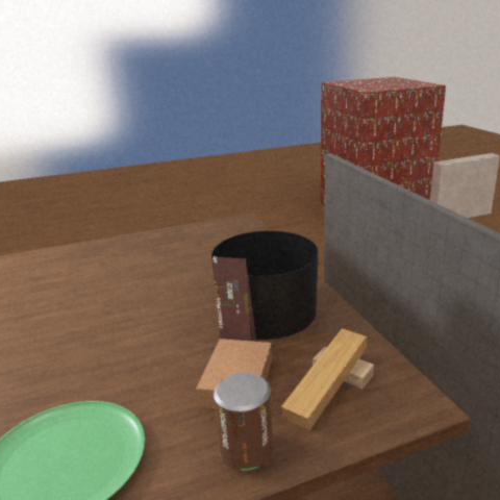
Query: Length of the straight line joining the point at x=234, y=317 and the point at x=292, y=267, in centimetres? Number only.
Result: 25
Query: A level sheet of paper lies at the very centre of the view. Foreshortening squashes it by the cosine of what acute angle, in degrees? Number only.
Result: 65
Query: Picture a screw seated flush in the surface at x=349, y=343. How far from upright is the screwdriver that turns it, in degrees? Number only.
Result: 10
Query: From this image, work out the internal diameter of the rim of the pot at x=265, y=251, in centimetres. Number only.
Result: 20
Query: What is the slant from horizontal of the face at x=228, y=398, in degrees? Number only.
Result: 1
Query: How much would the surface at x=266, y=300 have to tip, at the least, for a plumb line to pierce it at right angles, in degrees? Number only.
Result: 88
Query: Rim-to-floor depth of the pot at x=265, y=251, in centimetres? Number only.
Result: 13
